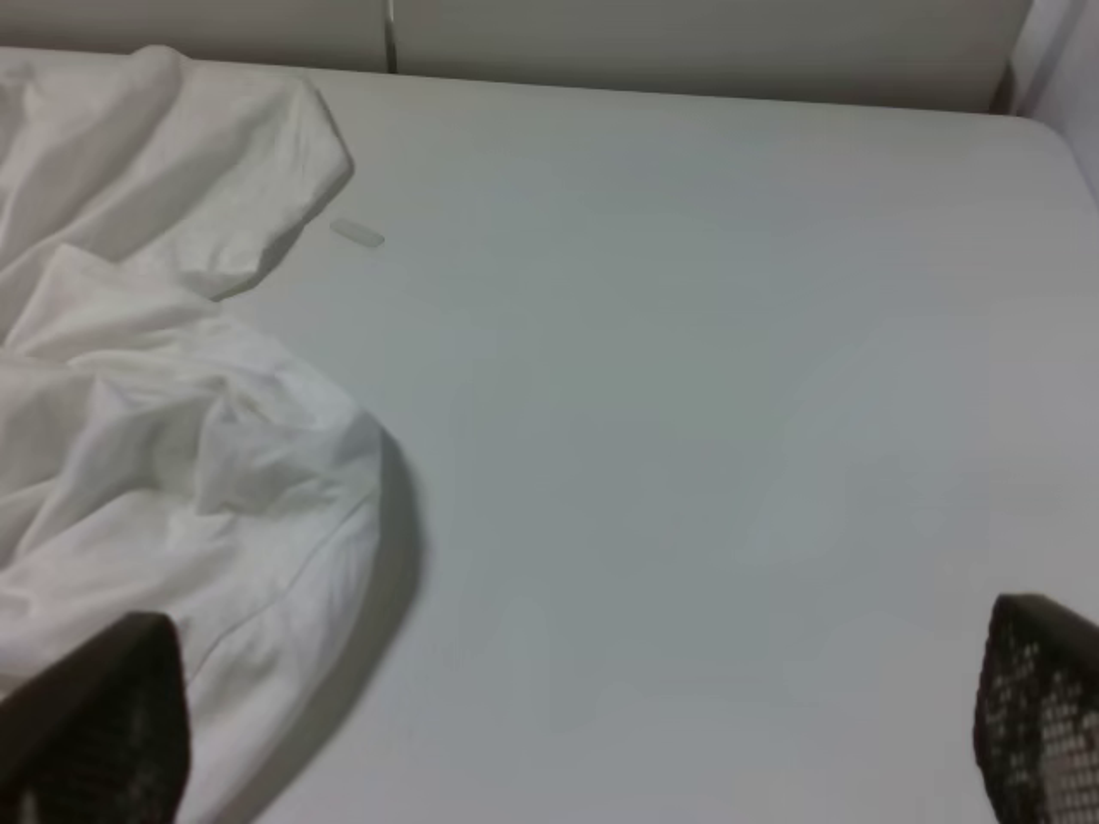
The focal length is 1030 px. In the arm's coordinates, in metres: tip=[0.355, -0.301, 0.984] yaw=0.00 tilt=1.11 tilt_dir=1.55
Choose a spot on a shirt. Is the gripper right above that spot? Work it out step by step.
Shirt: at (155, 445)
Spot straight below the gripper: below the picture
Offset right in the picture ~ -0.151 m
Offset up in the picture ~ 0.213 m
Picture right, in the arm's axes = (cos(yaw), sin(yaw)) = (cos(0.00), sin(0.00)) = (1.000, 0.000)
Picture up, in the arm's axes = (-sin(yaw), cos(yaw)) = (0.000, 1.000)
Move = offset right * picture right + offset up * picture up = -0.151 * (1.000, 0.000) + 0.213 * (0.000, 1.000) = (-0.151, 0.213) m
New position = tip + move = (0.355, -0.301) + (-0.151, 0.213) = (0.204, -0.088) m
Length of the move = sqrt((-0.151)**2 + 0.213**2) = 0.261 m
Lined up (within 0.02 m)? 0.261 >= 0.02, so no
